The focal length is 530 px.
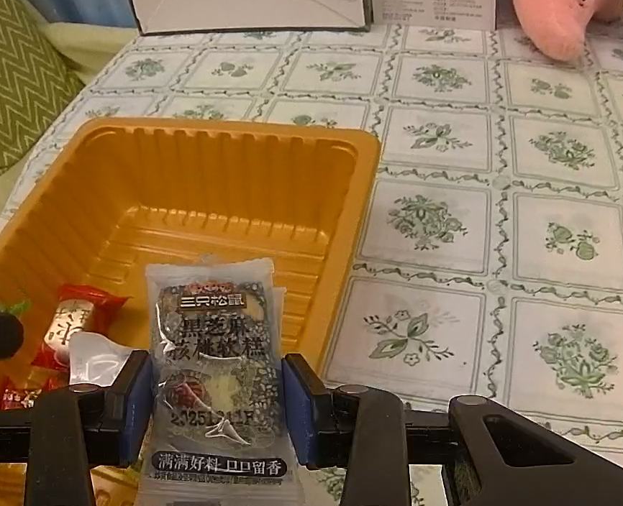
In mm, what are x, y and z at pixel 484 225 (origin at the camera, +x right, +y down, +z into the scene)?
(117, -18, 348)

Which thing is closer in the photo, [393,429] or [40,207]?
[393,429]

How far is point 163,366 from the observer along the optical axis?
13.5 cm

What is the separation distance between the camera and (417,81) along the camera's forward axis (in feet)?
1.51

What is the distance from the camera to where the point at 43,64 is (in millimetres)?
1065

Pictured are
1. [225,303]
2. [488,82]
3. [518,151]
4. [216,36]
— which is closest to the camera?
[225,303]

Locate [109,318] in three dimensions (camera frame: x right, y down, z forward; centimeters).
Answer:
(-12.3, 4.1, 31.5)

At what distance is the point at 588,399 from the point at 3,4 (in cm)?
129.6

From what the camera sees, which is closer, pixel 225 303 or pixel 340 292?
pixel 225 303

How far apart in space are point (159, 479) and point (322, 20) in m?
0.51

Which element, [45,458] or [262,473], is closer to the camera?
[45,458]

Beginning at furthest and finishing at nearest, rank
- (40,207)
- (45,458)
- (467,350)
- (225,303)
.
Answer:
1. (40,207)
2. (467,350)
3. (225,303)
4. (45,458)

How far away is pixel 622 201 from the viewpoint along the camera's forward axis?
1.132ft

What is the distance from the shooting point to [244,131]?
1.104 ft

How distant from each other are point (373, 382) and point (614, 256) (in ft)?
0.60

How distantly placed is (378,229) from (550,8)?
0.971 feet

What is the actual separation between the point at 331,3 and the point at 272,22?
0.232 ft

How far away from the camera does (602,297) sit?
0.30 m

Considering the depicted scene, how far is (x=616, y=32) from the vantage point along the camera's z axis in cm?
49.5

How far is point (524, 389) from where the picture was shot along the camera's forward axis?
0.893 feet

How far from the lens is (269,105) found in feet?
1.50

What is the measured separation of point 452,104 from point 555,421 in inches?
10.81

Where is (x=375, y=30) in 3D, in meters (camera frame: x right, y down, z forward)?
(0.074, -0.232, 0.532)
